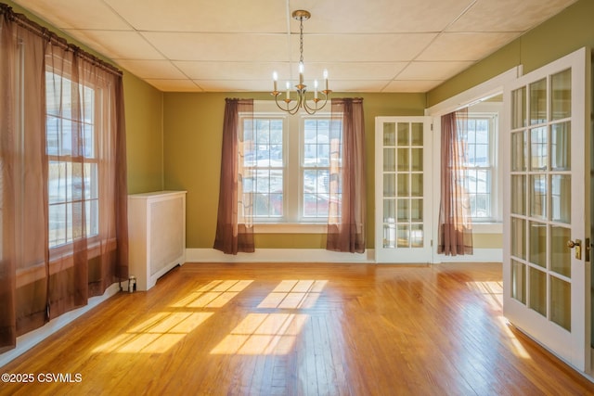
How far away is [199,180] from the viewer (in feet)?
17.0

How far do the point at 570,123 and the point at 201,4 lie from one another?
9.10ft

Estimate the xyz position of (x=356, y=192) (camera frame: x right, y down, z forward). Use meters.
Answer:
(0.89, -0.08, 4.99)

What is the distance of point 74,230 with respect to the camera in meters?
2.96

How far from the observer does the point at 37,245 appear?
2535mm

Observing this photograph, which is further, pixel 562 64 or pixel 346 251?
pixel 346 251

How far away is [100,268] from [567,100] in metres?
4.22

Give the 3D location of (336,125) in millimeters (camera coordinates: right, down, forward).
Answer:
(585, -1074, 5000)

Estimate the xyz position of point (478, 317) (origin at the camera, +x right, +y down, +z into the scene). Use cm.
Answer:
(172, 113, 319)

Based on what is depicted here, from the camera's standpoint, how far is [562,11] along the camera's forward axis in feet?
8.36

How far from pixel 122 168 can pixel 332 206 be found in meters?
2.80

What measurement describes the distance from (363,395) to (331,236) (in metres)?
3.08

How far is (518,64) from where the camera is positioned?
3051mm

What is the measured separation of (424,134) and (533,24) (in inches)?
89.9

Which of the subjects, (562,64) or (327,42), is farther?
(327,42)

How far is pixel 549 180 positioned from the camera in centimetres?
253

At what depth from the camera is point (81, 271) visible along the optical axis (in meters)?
3.01

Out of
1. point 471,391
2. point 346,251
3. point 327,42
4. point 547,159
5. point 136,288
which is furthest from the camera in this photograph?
point 346,251

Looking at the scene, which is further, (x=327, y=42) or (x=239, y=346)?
(x=327, y=42)

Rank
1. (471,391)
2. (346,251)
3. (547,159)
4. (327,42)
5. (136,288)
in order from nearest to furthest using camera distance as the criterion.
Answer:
(471,391)
(547,159)
(327,42)
(136,288)
(346,251)

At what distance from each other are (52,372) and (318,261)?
11.6ft

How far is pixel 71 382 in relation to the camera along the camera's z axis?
2146 millimetres

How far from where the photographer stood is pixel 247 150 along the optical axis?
506 cm
